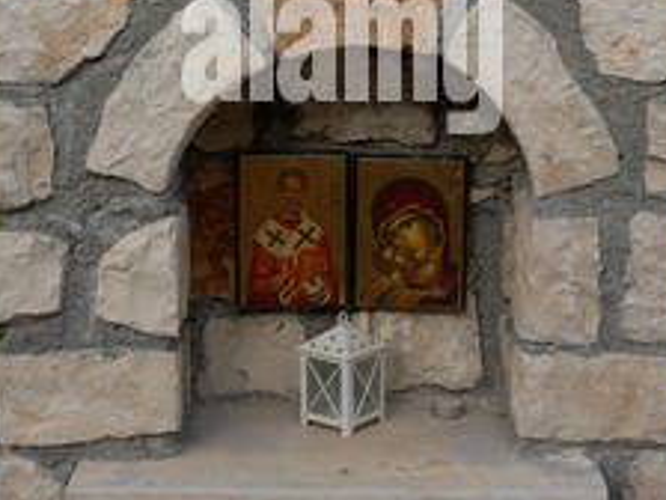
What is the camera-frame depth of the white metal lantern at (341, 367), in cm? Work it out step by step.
Edge pixels: (342, 312), (342, 437)
Physical size across the line of sight ≈ 33.3 cm
Size in the image = 437 - 312 = 125 px
Focal length ≈ 1260 px
Depth = focal length · physical size / size in the image = 1260 · 33.3 / 125 = 335.7 cm
